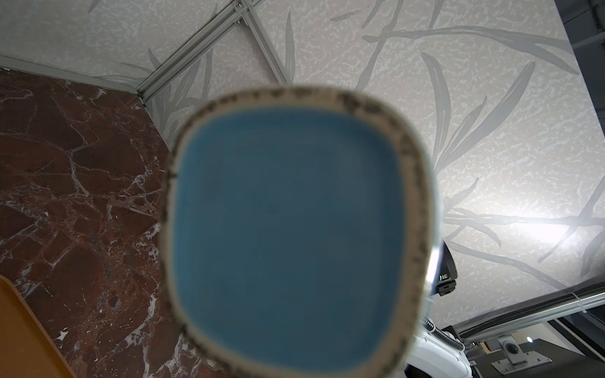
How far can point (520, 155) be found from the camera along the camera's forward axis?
24.53 inches

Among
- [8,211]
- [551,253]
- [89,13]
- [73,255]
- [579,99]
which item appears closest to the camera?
[8,211]

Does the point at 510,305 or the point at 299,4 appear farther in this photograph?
the point at 510,305

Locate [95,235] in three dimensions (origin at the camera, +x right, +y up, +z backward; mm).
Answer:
(-351, -73, -391)

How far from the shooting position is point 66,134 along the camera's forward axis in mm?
425

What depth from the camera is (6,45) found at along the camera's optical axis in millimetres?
399

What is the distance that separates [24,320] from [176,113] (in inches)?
22.82

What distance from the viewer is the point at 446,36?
0.600 meters

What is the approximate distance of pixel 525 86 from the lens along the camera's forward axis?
594 mm

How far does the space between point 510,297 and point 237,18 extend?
1012 mm

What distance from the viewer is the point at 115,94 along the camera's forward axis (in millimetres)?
579

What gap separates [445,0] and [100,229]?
842mm

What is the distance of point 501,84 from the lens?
23.68 inches

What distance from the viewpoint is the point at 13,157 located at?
33.9 centimetres

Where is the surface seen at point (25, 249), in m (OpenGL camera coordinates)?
(-0.372, -0.076, -0.304)

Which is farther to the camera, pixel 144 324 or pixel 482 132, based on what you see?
pixel 482 132

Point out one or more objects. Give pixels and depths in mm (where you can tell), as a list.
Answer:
- mug (283, 245)
- wallpaper (531, 227): 649 mm

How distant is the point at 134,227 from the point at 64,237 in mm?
117
